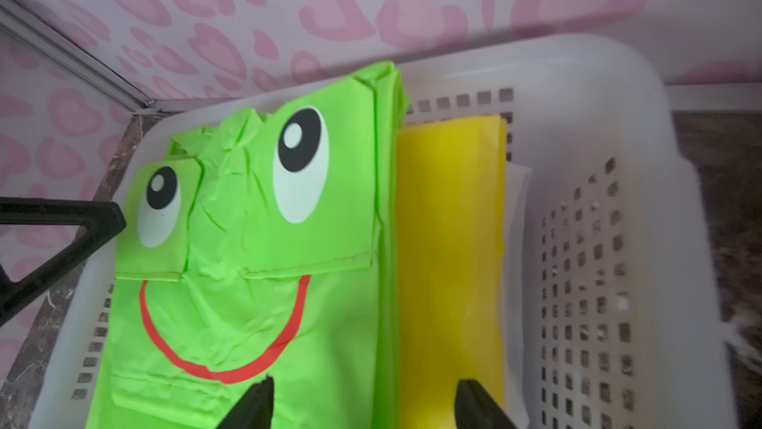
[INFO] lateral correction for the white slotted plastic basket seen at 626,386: right
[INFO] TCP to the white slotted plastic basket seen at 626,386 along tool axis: 9 millimeters
